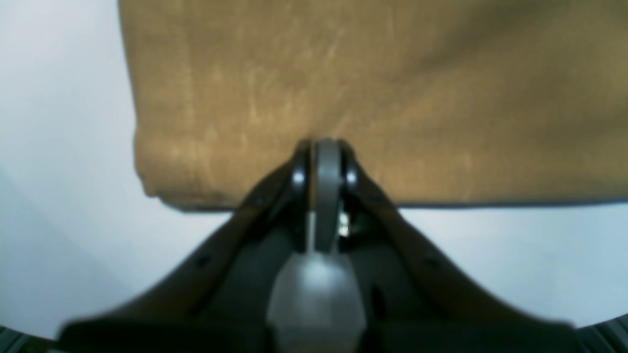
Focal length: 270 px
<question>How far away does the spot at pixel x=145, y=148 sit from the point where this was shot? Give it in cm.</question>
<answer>11.5</answer>
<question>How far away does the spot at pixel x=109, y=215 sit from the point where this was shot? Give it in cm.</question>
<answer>13.3</answer>
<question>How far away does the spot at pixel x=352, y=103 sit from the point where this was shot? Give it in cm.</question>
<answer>11.8</answer>
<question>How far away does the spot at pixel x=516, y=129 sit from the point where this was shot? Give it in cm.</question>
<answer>12.2</answer>
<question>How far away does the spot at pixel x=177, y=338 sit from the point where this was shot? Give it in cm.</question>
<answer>3.9</answer>
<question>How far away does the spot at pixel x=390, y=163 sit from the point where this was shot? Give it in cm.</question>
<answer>12.0</answer>
